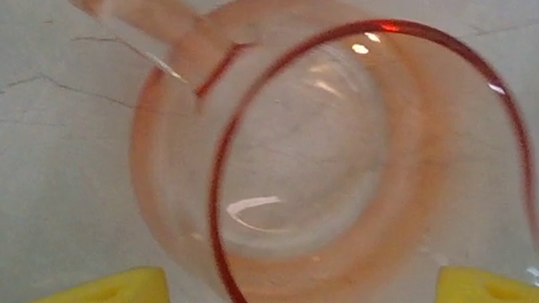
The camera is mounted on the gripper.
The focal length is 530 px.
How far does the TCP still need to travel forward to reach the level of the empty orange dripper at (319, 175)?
Roughly 9.6 cm.
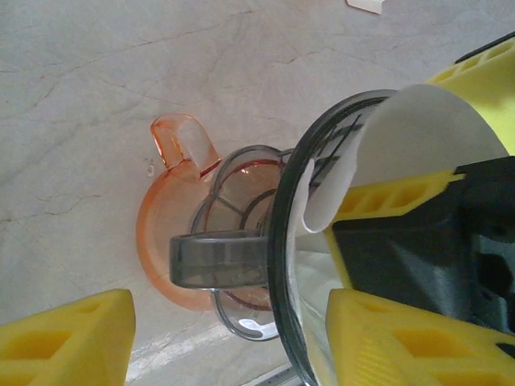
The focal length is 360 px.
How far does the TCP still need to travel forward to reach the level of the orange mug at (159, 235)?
Roughly 13.1 cm.
